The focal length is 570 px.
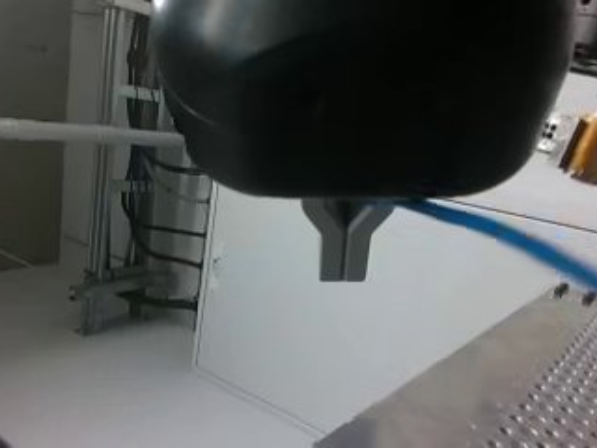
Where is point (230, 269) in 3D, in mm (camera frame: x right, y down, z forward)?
(-196, 131, 1623)

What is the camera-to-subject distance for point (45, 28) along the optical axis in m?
2.295

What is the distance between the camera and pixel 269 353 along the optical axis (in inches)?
61.12

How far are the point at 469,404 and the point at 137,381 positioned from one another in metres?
1.444

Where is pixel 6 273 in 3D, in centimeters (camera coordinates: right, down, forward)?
(-118.7, 20.2, 231.5)

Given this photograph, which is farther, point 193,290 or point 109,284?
point 193,290

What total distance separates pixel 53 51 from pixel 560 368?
240.6 centimetres

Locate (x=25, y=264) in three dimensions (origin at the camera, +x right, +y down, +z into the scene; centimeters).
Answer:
(-114.6, 16.9, 238.8)

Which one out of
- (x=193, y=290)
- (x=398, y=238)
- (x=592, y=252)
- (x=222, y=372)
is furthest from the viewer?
(x=193, y=290)

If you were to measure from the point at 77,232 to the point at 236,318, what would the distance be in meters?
1.133

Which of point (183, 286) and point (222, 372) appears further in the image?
point (183, 286)

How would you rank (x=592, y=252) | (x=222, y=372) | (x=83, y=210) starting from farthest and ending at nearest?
(x=83, y=210), (x=222, y=372), (x=592, y=252)

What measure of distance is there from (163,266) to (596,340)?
1.741 meters

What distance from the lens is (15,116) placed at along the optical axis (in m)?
2.274

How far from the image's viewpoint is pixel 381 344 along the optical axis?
1342 mm

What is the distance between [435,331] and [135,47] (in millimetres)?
1298

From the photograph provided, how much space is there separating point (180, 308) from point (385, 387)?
2.952 feet

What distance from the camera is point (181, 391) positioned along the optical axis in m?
1.593

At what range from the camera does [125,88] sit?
178.6cm

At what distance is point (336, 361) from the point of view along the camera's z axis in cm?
142.2

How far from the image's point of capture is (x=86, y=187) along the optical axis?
7.760ft

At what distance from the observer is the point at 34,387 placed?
4.906 ft

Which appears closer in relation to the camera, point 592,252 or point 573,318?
point 573,318
